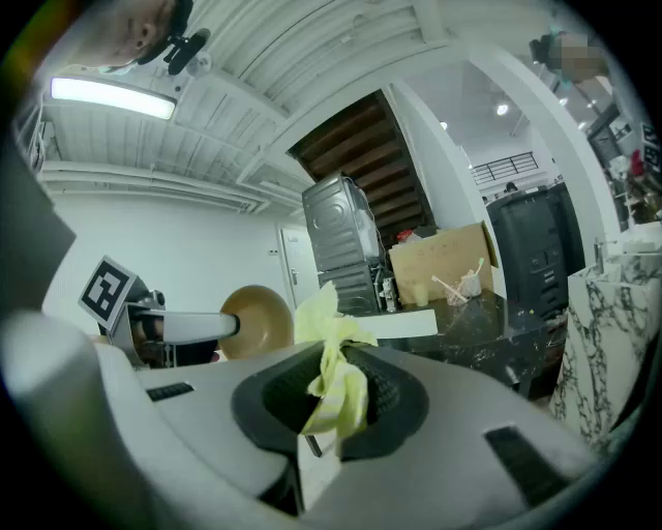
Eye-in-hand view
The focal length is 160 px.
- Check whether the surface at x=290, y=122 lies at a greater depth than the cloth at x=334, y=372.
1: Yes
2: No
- 1: Yes
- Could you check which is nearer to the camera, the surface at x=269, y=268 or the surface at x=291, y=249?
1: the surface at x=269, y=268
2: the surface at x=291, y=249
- 1: the surface at x=269, y=268
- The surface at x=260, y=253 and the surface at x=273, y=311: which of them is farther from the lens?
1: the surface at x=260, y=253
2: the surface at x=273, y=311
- 1: the surface at x=260, y=253
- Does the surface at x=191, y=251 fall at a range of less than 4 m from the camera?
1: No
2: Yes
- 2: Yes
